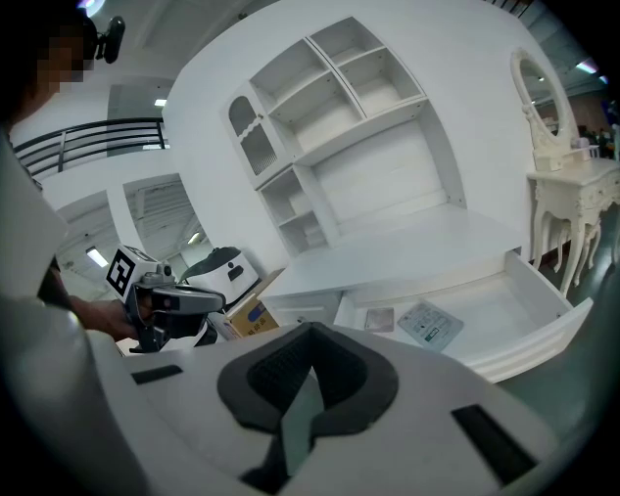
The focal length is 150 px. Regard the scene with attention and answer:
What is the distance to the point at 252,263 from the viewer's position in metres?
1.55

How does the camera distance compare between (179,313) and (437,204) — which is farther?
(437,204)

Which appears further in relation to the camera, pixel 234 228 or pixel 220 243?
pixel 220 243

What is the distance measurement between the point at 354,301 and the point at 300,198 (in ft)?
2.60

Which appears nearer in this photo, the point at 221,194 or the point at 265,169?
the point at 265,169

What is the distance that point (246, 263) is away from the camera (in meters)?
1.31

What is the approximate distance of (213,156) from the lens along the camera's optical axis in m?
1.20

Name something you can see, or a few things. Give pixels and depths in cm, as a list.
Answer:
- palette (428, 324): 30.0 cm
- compact (378, 318): 40.2 cm

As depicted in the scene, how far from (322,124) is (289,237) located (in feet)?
2.47

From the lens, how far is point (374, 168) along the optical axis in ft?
2.50

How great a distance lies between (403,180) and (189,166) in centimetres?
222.1

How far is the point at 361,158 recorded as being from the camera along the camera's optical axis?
0.77 meters

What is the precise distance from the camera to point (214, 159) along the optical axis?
3.976 ft

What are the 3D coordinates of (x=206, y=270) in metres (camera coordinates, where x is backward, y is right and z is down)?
(-0.995, -0.796, 0.171)

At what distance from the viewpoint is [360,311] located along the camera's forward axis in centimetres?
47.6

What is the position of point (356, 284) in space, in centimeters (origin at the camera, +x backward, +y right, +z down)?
(-42.2, 13.7, 10.8)

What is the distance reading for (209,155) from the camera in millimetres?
1213

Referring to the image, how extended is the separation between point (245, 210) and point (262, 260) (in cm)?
52.1
